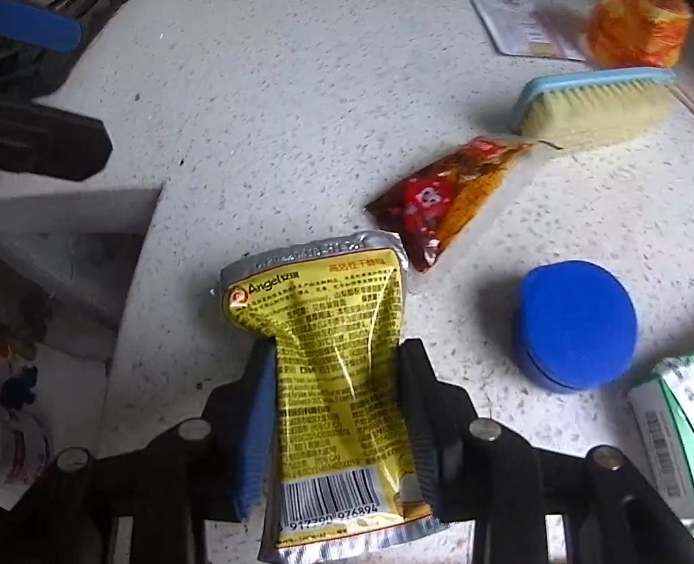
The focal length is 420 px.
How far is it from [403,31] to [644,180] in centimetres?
16.5

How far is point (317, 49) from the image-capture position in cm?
22.0

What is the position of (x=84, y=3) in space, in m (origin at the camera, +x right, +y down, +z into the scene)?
(-0.277, -0.284, 0.296)

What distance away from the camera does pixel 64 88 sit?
243 millimetres

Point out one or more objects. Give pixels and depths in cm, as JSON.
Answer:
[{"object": "speckled counter", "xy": [268, 51], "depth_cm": 22.4}, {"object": "blue round tin", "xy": [575, 324], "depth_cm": 12.2}, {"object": "orange jelly cup", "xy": [637, 22], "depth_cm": 15.5}, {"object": "blue-backed brush", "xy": [589, 106], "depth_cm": 14.4}, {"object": "yellow foil packet", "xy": [329, 359], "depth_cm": 11.4}, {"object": "red sauce sachet", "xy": [440, 202], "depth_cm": 15.5}]

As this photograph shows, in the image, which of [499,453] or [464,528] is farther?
[464,528]

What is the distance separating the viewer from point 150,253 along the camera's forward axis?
17.2cm

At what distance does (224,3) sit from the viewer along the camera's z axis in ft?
0.86

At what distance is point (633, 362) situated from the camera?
5.21 inches

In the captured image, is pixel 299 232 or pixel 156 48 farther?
pixel 156 48

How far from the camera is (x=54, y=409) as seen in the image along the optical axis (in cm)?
93.6

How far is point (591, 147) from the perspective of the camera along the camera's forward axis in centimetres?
16.9

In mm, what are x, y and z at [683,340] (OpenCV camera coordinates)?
(141, 28, 132)

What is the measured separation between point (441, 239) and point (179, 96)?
6.96 inches

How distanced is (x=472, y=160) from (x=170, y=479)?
14.8 cm

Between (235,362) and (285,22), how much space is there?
0.22 meters

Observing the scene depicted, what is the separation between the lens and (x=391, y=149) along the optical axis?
0.599 ft

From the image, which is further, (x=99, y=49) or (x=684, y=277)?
(x=99, y=49)
